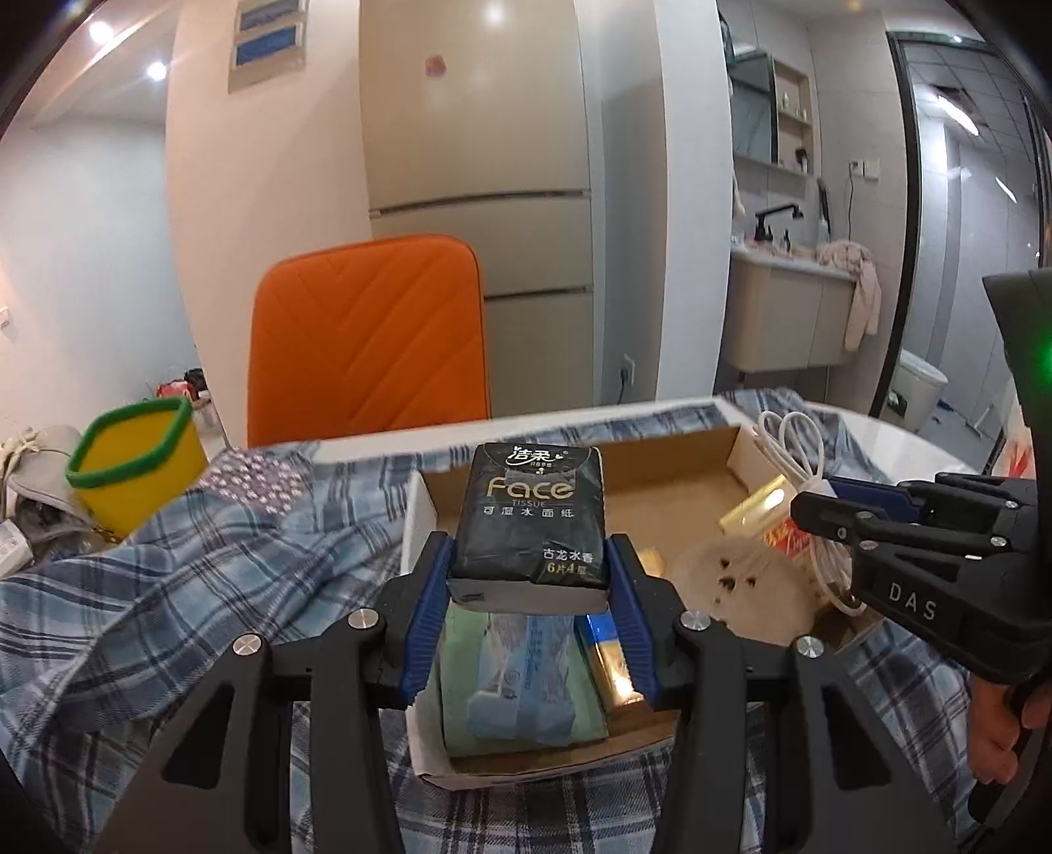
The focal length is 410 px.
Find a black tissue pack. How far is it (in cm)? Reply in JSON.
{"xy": [531, 532], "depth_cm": 11.8}
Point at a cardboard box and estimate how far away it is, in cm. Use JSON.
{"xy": [670, 487], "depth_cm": 28.4}
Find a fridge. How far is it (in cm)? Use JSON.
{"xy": [469, 158], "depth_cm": 74.2}
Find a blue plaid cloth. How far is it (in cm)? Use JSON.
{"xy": [327, 561], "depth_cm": 22.5}
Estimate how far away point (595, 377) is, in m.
1.694
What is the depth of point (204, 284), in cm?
111.2
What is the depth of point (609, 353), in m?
1.577
